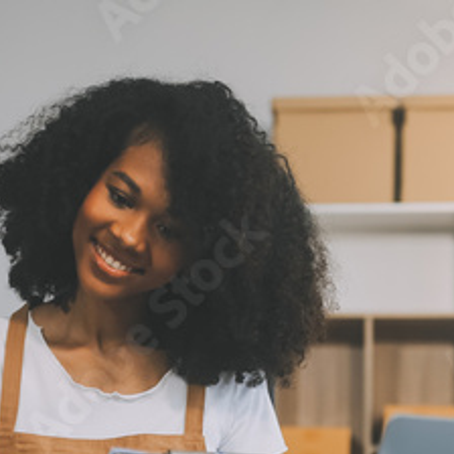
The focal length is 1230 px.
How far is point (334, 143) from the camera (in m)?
3.258
